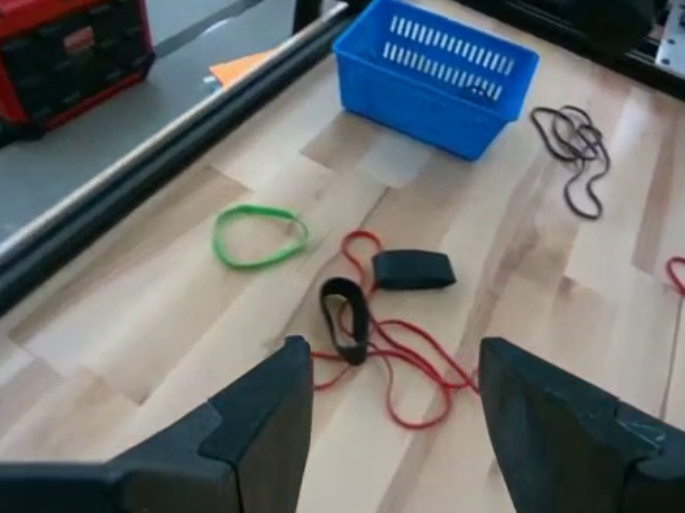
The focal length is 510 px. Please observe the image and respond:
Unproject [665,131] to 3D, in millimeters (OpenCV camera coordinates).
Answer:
(321, -124, 496)

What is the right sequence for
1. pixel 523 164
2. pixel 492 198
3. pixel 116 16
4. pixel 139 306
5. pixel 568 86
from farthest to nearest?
pixel 116 16 > pixel 568 86 > pixel 523 164 > pixel 492 198 > pixel 139 306

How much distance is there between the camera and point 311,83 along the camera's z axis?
17.95 inches

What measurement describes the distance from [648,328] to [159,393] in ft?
1.052

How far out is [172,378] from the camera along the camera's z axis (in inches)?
10.88

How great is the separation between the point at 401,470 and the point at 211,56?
1.884 meters

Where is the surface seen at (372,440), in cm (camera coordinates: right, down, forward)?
(1.6, 10.0, 27.1)

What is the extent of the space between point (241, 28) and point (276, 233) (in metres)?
1.911

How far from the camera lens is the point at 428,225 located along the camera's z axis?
373 mm

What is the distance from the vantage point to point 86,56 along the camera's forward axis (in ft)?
4.838

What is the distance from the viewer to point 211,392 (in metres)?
0.275

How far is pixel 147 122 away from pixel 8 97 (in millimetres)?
370

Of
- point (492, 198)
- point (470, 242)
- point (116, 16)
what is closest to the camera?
point (470, 242)

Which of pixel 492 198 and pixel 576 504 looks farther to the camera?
pixel 492 198

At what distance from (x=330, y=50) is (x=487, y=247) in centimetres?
25.2

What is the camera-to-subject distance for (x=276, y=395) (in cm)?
7.6

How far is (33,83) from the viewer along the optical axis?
137.8cm

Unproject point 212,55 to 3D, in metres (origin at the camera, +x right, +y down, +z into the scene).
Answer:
(-0.473, -0.736, 1.872)

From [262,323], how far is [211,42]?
1874 millimetres

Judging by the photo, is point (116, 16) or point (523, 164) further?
point (116, 16)

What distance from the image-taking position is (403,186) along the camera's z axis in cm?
39.4

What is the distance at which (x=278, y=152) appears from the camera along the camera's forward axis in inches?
15.58

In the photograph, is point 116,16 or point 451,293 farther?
point 116,16
